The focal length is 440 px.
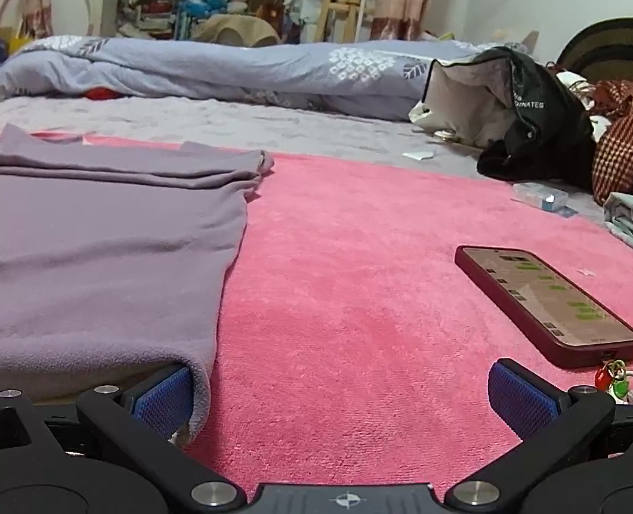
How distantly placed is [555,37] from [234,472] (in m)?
2.061

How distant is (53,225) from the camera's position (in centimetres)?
29.2

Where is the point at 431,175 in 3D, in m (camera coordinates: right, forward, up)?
(0.174, 0.656, 0.124)

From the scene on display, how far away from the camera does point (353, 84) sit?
109.6 cm

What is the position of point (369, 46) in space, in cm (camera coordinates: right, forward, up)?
(15.8, 127.8, 65.6)

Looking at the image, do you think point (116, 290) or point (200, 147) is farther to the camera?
point (200, 147)

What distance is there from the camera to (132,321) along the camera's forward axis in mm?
191

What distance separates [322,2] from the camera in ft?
7.413

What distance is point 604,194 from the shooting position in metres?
0.655

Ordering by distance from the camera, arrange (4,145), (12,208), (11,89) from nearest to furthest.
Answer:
(12,208)
(4,145)
(11,89)

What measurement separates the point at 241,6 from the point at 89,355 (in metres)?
3.246

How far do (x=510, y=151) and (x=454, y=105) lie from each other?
27.0cm

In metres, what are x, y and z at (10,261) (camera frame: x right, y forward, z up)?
(-0.181, 0.218, -0.003)

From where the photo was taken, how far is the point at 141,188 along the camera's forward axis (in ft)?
1.295

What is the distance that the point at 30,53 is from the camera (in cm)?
97.5

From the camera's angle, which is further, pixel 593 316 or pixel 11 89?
pixel 11 89

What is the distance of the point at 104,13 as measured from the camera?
217.4cm

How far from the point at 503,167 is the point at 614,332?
1.710 feet

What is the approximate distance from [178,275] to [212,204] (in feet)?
0.465

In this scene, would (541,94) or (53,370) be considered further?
(541,94)

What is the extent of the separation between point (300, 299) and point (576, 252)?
31.3cm

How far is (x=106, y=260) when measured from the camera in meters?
0.242

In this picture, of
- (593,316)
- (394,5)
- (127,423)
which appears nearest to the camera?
(127,423)
